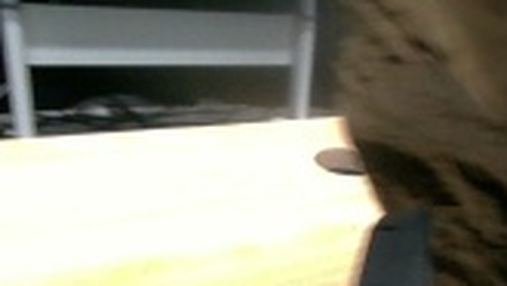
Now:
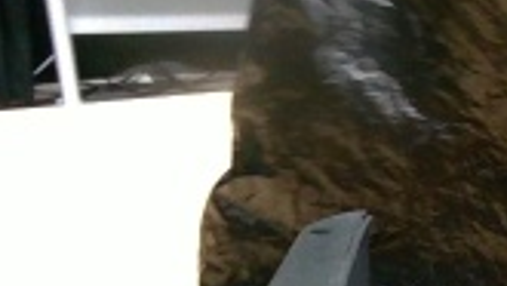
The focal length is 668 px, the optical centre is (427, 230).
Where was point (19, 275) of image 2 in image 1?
out of view
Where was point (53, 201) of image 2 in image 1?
[70, 226]
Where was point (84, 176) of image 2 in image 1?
[97, 203]
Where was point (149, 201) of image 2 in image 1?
[163, 227]
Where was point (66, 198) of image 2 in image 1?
[82, 223]
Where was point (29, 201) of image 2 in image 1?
[46, 226]
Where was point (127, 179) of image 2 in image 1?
[139, 207]
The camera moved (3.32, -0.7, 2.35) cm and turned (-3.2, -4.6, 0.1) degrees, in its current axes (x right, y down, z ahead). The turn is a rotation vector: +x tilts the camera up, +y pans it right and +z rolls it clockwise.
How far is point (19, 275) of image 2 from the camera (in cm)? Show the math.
Same point in image 1: out of view, so can't triangulate
Depth ≈ 29.8 cm
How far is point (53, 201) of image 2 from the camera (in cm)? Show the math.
Same point in image 1: (70, 226)
Lens distortion: small
With the camera's turn undone = (70, 226) rotated by (3.2, 4.6, -0.1) degrees = (136, 190)
Parallax in x = 136 − 53 = 83 px
Pixels from centre = 136 − 427 = -291 px
Depth = (focal length × move right − pixels from centre × move ahead) / parallax = (668 × 3.32 − (-291) × 2.35) / 83 = (2217.76 − (-683.85)) / 83 = 2901.61 / 83 = 35.0 cm
